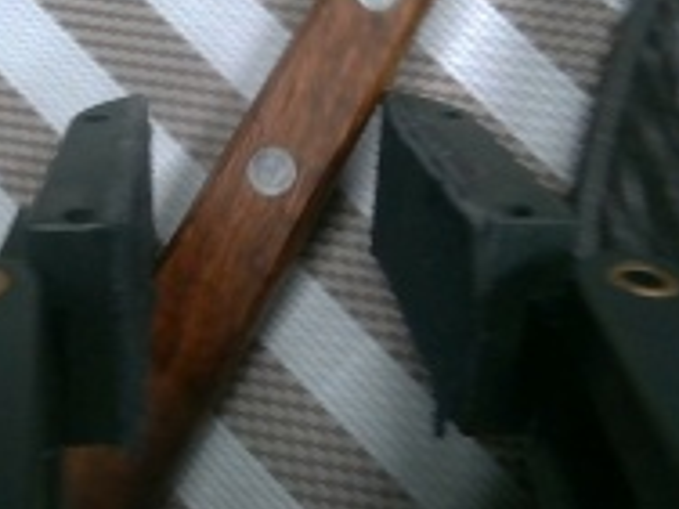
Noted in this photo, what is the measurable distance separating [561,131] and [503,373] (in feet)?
0.148

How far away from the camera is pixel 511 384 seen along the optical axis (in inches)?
3.25

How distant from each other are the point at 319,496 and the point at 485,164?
0.051 m

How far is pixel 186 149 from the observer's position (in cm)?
10.9

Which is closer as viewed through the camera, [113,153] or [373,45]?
[113,153]

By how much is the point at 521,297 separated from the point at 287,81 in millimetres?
44

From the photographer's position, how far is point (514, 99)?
0.113m

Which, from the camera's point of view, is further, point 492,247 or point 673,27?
point 673,27

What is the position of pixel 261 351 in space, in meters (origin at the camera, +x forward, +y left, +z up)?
(0.109, 0.011, -0.013)

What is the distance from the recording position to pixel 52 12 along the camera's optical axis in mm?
109

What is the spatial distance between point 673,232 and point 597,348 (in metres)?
0.043

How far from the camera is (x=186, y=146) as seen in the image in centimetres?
10.9

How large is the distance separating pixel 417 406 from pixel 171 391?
3.5 centimetres

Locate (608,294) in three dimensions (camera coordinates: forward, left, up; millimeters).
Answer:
(75, -24, -3)

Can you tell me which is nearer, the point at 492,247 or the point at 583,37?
the point at 492,247

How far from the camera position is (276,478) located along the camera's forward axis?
0.354 feet

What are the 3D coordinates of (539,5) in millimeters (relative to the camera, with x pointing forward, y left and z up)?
(115, -28, 36)

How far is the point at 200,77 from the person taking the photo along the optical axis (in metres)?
0.110

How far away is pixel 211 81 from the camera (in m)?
0.110

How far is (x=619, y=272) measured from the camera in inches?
3.11
